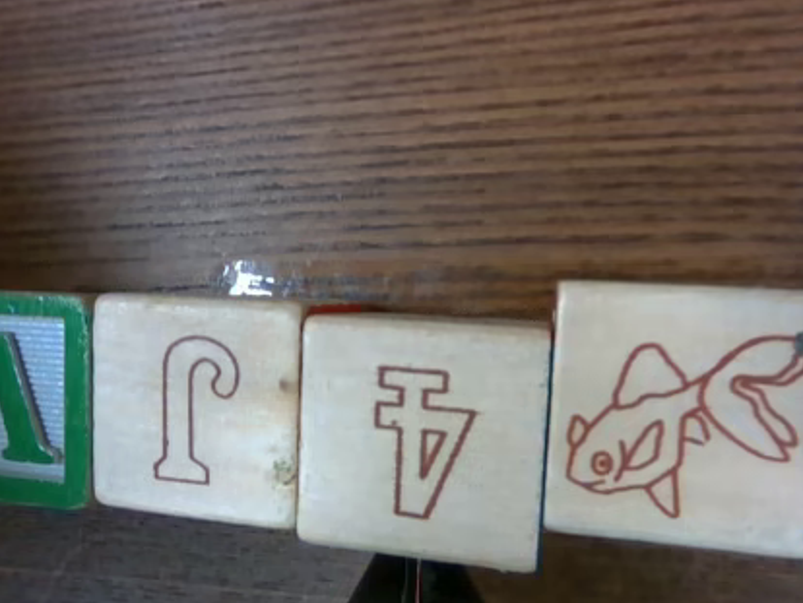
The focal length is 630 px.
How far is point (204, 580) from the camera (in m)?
0.116
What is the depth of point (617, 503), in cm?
7.1
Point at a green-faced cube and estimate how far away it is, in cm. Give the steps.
Pixel: (2, 342)
Opposite edges: (1, 293), (1, 501)
Span in the image = 501 − 293 = 208 px
Physical span ≈ 2.9 cm
Distance from the camera = focal length × physical span ÷ span in the image = 630 × 2.9 ÷ 208 = 8.8 cm
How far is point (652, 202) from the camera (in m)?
0.096
